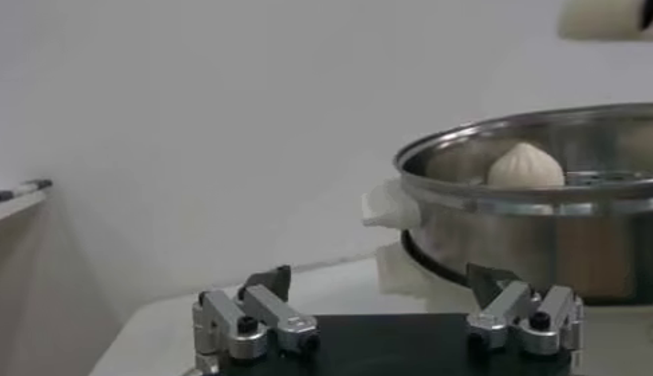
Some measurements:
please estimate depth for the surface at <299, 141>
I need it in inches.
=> 26.8 in
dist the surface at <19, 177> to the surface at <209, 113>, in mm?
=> 295 mm
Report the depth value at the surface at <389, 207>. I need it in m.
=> 0.343 m
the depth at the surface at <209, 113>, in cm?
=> 66.4 cm
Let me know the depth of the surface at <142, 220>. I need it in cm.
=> 70.1 cm
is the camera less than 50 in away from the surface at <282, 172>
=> Yep
